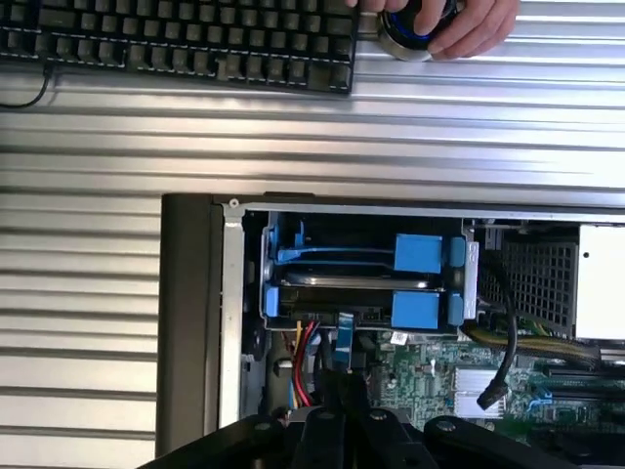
The depth of the disk at column 356, row 281 is 22.7 cm.
Of the blue carrier bracket at column 417, row 253 and the ribbed table at column 98, row 294, the one farther from the camera is the ribbed table.
The distance from the camera to the keyboard at column 177, row 39 comes out to 34.1 cm.
